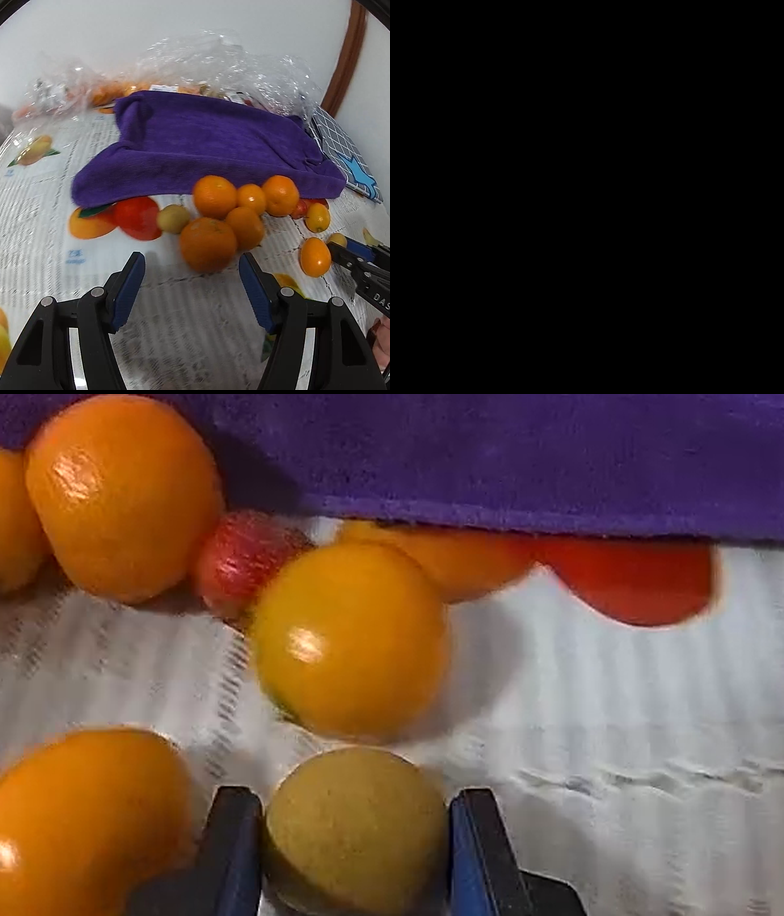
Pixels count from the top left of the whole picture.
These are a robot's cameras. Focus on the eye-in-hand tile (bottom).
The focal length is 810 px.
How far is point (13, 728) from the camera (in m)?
0.153
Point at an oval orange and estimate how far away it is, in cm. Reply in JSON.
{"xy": [74, 853], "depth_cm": 10.7}
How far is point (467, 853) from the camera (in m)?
0.098
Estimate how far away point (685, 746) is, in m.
0.135
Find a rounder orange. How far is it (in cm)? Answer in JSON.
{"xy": [349, 641], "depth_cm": 12.8}
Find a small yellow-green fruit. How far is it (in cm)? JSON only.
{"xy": [355, 850], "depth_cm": 10.3}
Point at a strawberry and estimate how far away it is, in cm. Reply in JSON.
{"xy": [250, 558], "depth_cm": 15.0}
